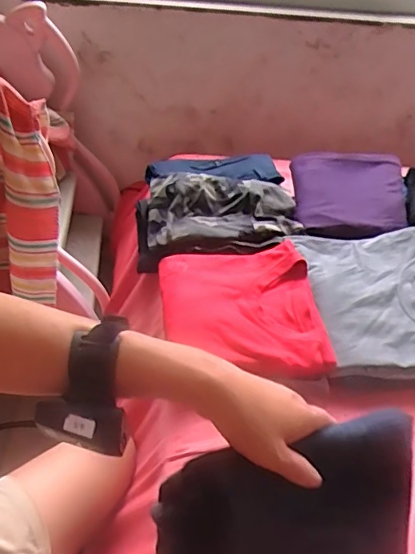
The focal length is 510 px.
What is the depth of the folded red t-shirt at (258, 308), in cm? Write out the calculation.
Edges: (162, 311), (319, 312)
Physical span ≈ 22.2 cm
Span in pixels = √((319 - 162)² + (312 - 311)²) = 157 px
Depth = focal length × physical span / span in pixels = 510 × 22.2 / 157 = 72.1 cm
